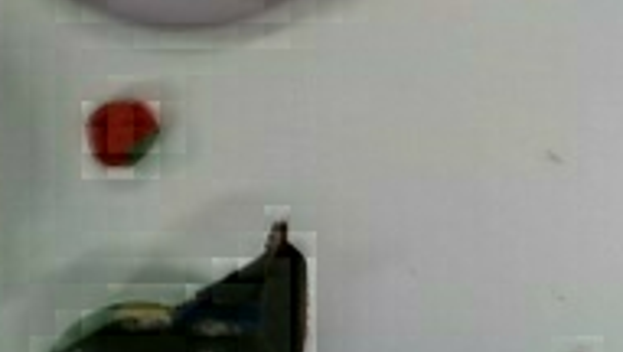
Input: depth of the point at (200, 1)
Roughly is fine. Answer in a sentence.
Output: The camera is 58 cm from the point at (200, 1).
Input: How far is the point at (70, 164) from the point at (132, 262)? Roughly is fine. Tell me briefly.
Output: 7 cm
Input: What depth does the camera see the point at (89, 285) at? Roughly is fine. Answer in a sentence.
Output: It's about 60 cm away.
